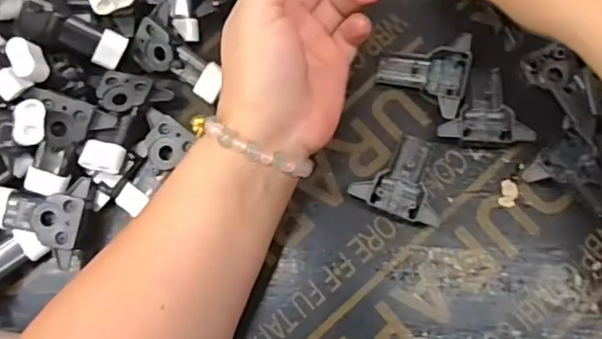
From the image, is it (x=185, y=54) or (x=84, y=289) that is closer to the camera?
(x=84, y=289)

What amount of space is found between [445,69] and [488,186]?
83 millimetres

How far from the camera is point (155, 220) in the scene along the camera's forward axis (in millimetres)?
317

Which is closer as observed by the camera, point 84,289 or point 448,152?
point 84,289

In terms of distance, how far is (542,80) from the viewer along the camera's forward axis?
0.39 m

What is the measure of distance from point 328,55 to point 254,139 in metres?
0.09

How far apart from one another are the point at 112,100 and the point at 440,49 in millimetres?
218

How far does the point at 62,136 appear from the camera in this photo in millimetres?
366

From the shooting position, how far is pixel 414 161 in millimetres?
378

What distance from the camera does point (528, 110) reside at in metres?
0.38

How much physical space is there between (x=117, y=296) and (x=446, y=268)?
20.1cm

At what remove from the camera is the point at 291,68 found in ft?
1.01

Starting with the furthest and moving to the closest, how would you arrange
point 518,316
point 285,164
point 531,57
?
point 531,57, point 518,316, point 285,164

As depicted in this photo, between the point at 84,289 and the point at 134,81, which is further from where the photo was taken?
the point at 134,81

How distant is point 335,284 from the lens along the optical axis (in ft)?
1.23

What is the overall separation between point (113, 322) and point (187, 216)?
6.8 centimetres

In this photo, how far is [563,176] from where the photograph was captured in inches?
14.54

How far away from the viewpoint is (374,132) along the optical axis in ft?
1.29

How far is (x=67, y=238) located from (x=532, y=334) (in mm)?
296

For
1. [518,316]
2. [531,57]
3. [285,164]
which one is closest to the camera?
[285,164]

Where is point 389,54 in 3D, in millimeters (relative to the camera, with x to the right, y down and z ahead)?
(61, -80, 402)

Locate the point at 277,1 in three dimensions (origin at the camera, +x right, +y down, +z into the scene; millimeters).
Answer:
(-13, -89, 306)

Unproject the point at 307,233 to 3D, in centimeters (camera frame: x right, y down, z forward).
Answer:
(0.4, 4.2, 38.1)
